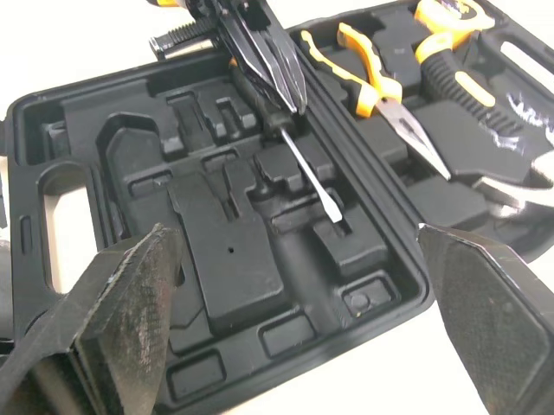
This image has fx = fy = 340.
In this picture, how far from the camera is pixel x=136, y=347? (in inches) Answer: roughly 2.6 in
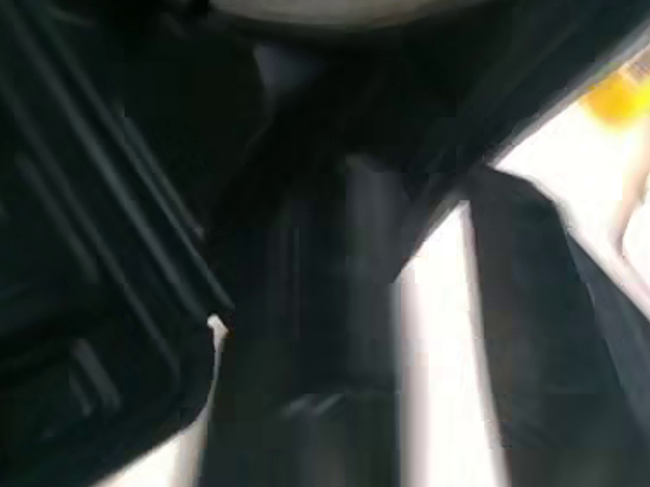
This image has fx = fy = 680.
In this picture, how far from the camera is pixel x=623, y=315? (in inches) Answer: roughly 2.6 in
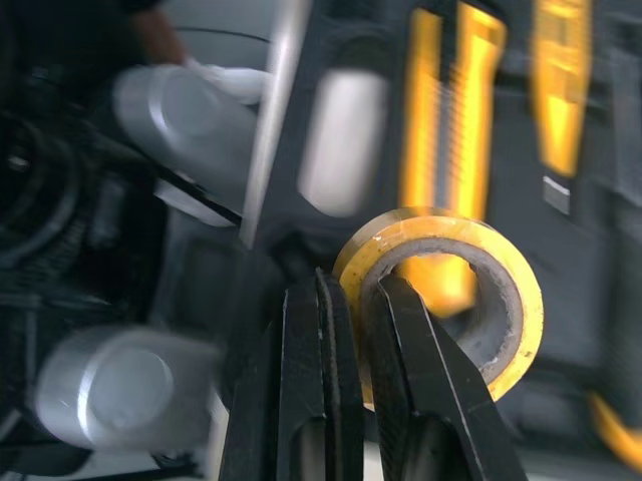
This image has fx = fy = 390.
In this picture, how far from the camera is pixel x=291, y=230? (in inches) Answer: roughly 5.6 in
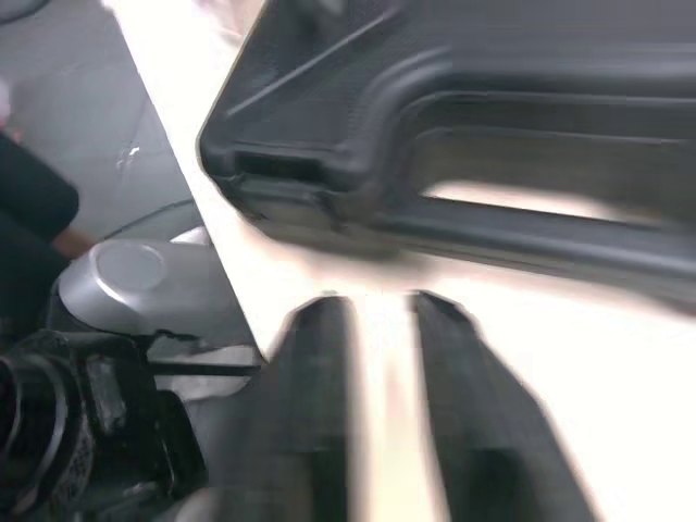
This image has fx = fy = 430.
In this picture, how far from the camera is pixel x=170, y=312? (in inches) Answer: roughly 14.5 in
